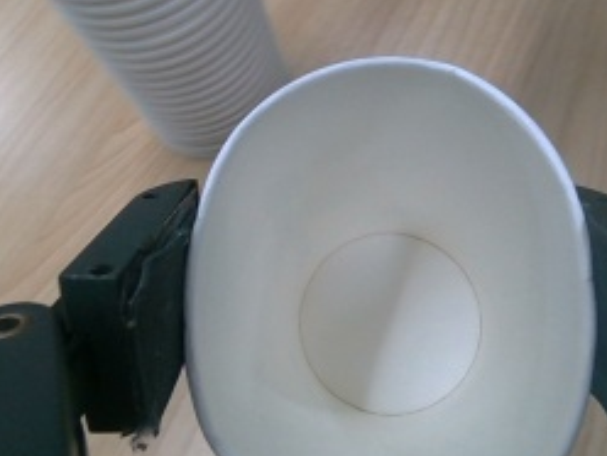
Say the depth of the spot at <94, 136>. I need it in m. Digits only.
0.28

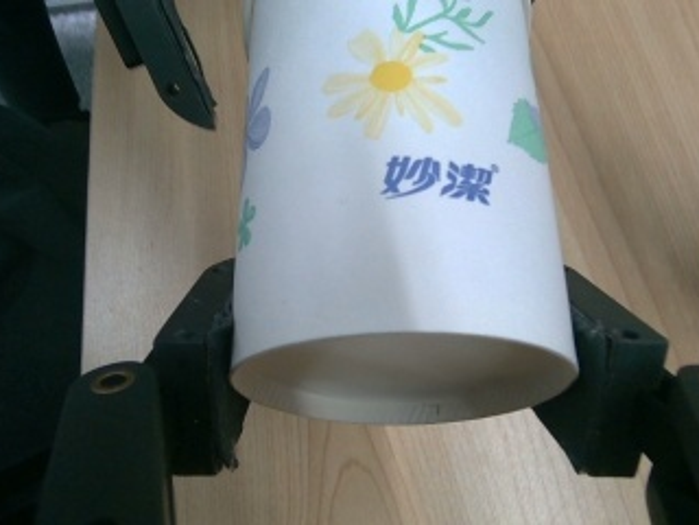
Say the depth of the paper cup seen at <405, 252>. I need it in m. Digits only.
0.06

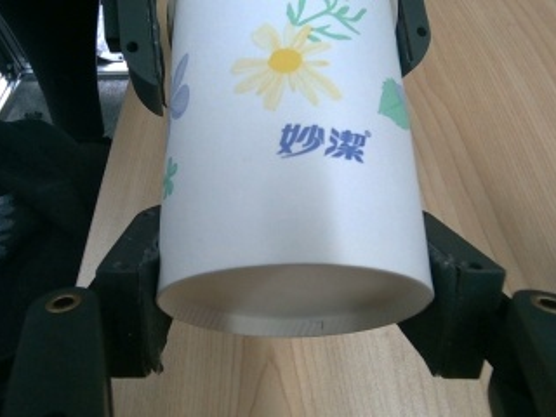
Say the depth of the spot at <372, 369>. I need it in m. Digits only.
0.17

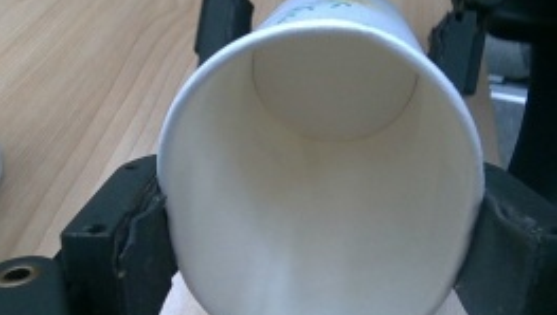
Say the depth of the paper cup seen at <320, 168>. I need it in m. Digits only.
0.14

